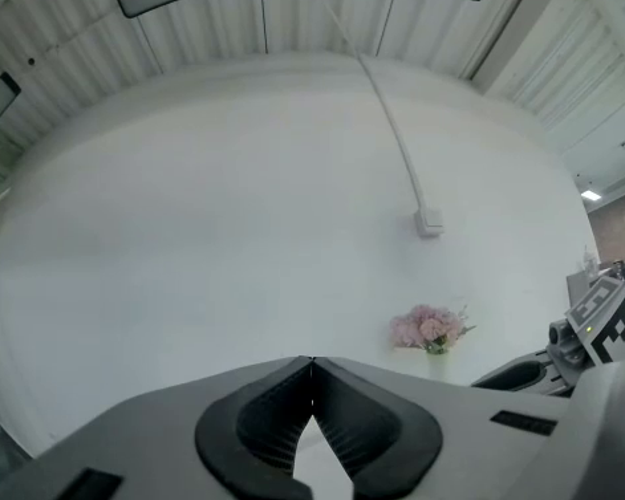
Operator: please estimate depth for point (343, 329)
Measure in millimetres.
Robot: 553 mm
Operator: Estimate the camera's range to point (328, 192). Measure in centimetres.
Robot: 67.1 cm
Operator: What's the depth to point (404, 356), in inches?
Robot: 21.1 in
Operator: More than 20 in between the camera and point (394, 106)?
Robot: yes
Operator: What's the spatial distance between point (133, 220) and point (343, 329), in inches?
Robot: 33.5 in
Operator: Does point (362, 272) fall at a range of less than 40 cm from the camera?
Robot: no
